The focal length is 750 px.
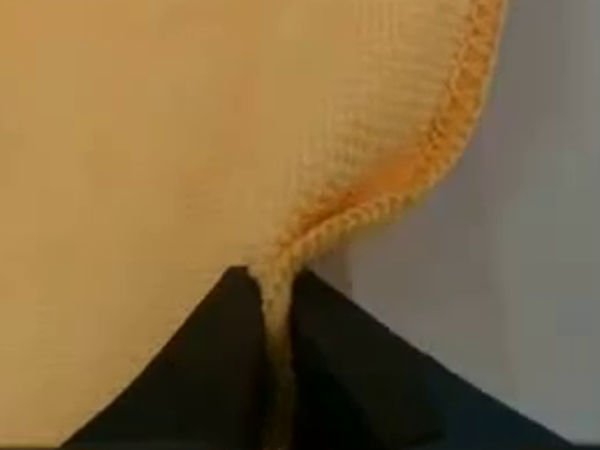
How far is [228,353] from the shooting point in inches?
3.00

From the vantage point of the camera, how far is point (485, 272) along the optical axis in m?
0.15

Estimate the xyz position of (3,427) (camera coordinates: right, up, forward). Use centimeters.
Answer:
(-6.4, -4.4, 15.9)

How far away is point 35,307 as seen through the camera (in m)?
0.16

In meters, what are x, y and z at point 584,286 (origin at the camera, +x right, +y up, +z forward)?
(0.054, -0.011, 0.154)

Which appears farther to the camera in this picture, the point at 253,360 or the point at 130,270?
the point at 130,270

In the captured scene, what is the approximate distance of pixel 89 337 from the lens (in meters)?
0.16

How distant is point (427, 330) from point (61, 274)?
0.08 meters

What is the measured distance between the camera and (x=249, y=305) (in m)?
0.09

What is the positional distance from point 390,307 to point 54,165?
7.9cm

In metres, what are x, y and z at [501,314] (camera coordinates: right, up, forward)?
(0.038, -0.017, 0.155)

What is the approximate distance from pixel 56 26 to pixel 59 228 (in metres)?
0.05

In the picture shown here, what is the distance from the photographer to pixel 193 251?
156mm

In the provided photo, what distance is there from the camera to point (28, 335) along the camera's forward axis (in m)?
0.16

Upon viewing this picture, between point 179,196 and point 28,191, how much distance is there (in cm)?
3.6

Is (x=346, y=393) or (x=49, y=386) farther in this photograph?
(x=49, y=386)

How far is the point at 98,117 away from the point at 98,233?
2.6 cm

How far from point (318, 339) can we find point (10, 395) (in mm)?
105

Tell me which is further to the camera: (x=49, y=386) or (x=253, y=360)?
(x=49, y=386)

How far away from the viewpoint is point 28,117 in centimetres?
16.4

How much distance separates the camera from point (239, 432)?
0.06 metres
